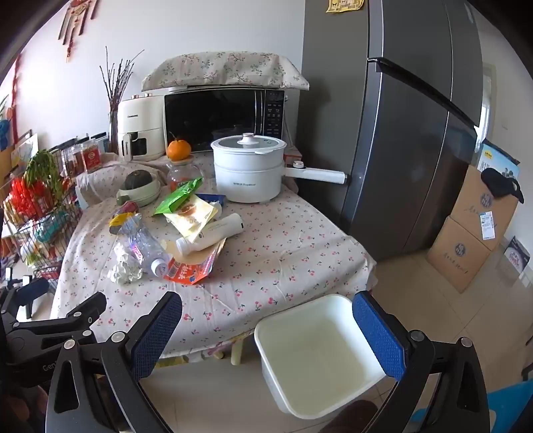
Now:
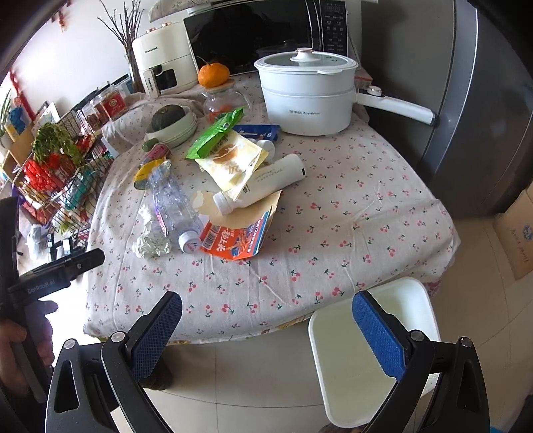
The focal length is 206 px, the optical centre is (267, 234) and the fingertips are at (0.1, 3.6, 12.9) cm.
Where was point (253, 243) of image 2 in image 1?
[207, 268]
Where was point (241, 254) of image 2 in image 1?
[197, 279]
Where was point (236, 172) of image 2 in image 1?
[194, 223]
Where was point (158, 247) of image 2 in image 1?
[132, 273]
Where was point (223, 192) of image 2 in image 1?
[184, 237]
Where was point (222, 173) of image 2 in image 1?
[184, 223]
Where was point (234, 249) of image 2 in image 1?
[192, 277]
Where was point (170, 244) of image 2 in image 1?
[143, 270]
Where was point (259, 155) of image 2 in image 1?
[211, 212]
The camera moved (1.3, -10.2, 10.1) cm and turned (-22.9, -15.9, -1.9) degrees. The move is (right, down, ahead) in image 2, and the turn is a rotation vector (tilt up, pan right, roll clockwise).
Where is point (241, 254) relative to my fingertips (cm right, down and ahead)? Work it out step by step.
Match in image 1: (197, 279)
Lens distortion: small
Corrected for the turn = (197, 279) rotated by (22.9, 15.9, 1.9) degrees = (258, 194)
Parallax in y = 194 - 254 = -60 px
Pixels from centre = 194 - 234 = -40 px
Depth = (focal length * move down - pixels from centre * move ahead) / parallax = (206 * (-10.2) - (-40) * 10.1) / (-60) = (-2101.2 - (-404)) / (-60) = -1697.2 / (-60) = 28.3 cm
Right of the camera ~ -3.6 cm
Down from the camera ~ 2.9 cm
From the fingertips = (right, down, depth) - fingertips = (-3.6, 2.9, 28.3) - (0.1, 3.6, 12.9) = (-3.7, -0.7, 15.4) cm
Would closing now pinch that exact spot? no
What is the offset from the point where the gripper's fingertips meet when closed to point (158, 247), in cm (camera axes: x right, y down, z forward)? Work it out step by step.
Match in image 1: (132, 273)
Lens distortion: too large to triangulate
Estimated depth ~ 30.0 cm
Right of the camera ~ -17.7 cm
Down from the camera ~ 2.2 cm
From the fingertips = (right, down, depth) - fingertips = (-17.7, 2.2, 30.0) - (0.1, 3.6, 12.9) = (-17.8, -1.4, 17.1) cm
Would closing now pinch that exact spot? no
